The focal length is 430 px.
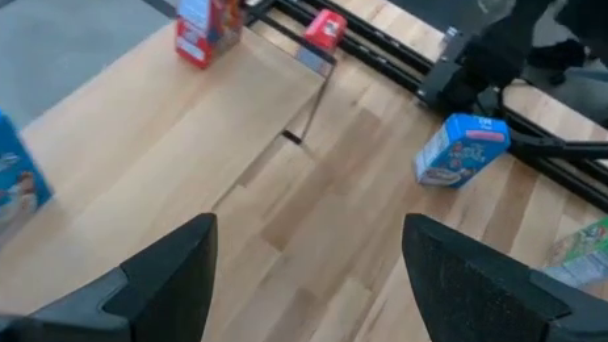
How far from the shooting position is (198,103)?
18.23 inches

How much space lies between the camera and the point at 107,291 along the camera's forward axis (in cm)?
6.4

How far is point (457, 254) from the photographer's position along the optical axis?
0.082 m

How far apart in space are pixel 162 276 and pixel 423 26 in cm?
87.3

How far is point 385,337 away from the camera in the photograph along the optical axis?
0.536 meters

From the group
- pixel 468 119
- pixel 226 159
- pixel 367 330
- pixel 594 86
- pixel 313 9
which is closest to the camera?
pixel 226 159

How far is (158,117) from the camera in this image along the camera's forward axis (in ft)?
1.449

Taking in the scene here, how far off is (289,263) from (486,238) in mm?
300

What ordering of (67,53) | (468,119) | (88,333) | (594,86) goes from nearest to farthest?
(88,333)
(468,119)
(67,53)
(594,86)

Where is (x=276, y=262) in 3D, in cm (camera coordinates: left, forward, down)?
(3.6, 54.9, 11.7)

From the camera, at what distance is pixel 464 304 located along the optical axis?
80 mm

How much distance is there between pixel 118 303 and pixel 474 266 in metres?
0.059

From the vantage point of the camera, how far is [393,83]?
0.758 m

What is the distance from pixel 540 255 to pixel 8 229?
2.213ft

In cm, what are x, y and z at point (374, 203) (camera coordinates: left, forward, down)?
(-10.2, 62.7, 4.6)

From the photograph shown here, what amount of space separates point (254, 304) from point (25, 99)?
1483mm

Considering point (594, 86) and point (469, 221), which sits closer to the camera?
point (469, 221)

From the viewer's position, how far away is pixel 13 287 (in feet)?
1.090

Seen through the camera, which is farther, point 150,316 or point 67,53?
point 67,53

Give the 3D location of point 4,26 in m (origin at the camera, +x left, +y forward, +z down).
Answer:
(1.246, 1.663, -0.599)

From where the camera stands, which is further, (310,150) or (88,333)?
(310,150)

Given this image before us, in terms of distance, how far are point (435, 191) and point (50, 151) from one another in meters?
0.521

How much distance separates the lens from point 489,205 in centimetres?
67.2
